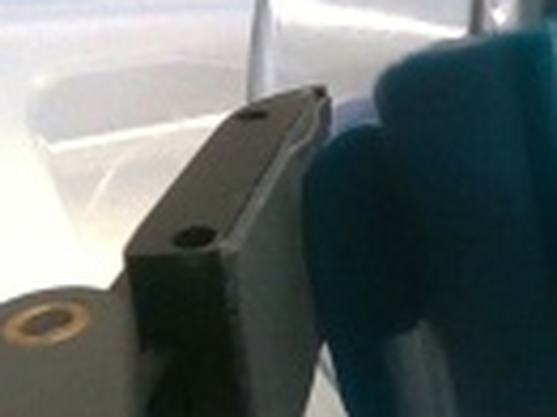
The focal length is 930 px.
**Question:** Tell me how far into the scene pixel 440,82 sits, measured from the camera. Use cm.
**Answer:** 8

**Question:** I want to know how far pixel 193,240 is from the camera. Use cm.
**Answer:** 9

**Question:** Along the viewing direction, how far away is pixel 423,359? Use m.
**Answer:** 0.10

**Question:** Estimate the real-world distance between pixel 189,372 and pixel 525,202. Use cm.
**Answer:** 3

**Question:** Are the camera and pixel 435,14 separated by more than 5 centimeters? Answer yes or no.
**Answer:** yes

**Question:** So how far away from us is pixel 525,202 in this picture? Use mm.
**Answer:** 82

